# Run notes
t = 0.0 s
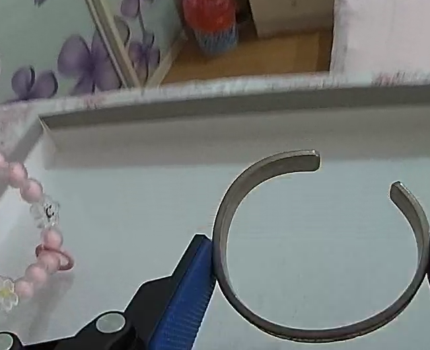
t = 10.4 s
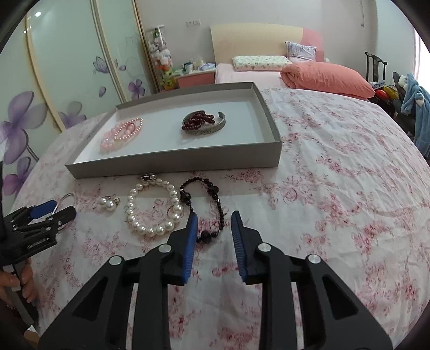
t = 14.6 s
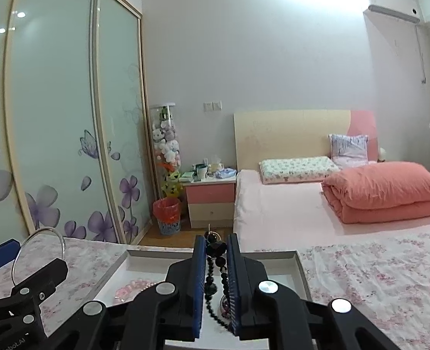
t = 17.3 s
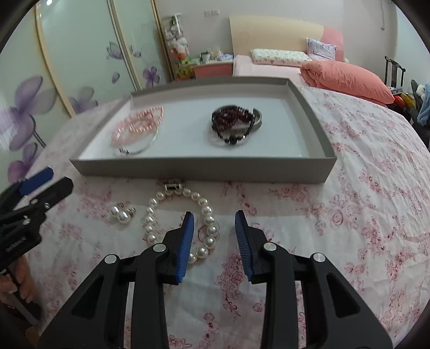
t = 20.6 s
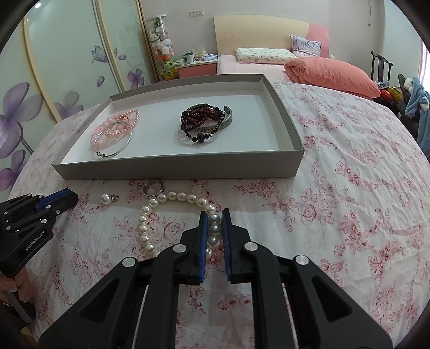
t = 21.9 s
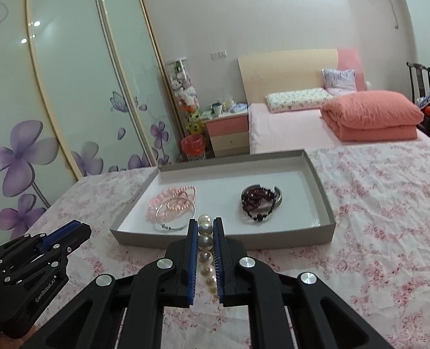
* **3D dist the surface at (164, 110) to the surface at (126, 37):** 92.9 centimeters
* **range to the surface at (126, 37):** 140.2 centimeters
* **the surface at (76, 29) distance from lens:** 85.2 centimeters
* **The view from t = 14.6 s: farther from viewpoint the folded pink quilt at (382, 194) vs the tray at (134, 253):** the folded pink quilt
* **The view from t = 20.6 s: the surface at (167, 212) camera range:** 13.6 centimeters
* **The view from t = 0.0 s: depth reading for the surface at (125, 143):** 28.0 centimeters
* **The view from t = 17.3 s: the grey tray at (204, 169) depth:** 14.2 centimeters
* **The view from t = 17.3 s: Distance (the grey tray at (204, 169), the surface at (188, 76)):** 206.5 centimeters
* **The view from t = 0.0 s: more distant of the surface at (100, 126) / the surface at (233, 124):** the surface at (100, 126)
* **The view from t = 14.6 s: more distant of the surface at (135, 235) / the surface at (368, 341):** the surface at (135, 235)
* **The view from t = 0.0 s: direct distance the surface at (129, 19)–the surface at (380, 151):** 166.7 centimeters
